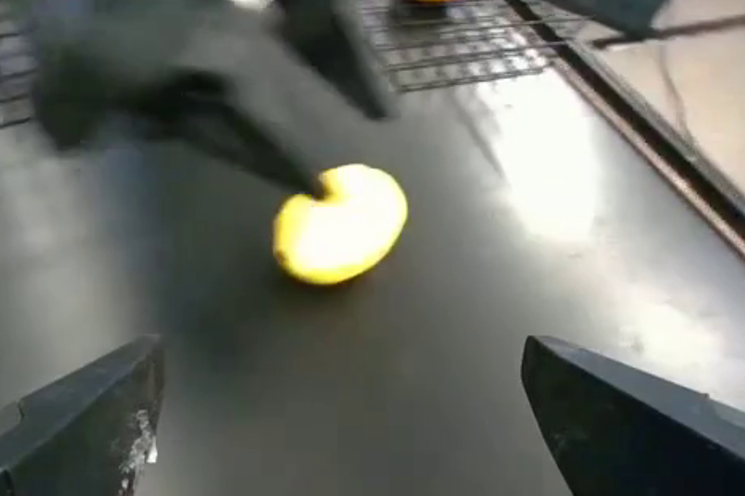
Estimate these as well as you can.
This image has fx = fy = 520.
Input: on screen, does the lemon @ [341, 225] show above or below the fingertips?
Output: above
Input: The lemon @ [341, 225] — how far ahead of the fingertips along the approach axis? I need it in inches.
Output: 7.9
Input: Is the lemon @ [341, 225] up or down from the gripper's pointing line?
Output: down
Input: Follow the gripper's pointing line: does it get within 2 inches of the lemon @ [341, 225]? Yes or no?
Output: yes
